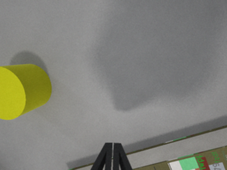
which one is more distant pixel (71,124) or the cylinder at (14,89) Pixel (71,124) is the farther one.
Which is the far one, pixel (28,6) or pixel (214,99)? Pixel (28,6) is farther.
Straight-line distance, the cylinder at (14,89) to pixel (187,49)? About 13.5 centimeters apart.
Between pixel (28,6) and pixel (199,43), how far is it? It comes to 14.7 centimeters.
Measure how far pixel (90,66) and pixel (71,124) are from each other. 6.1 centimeters
Pixel (90,66) is how far from the camera? That's 13.6 centimeters.
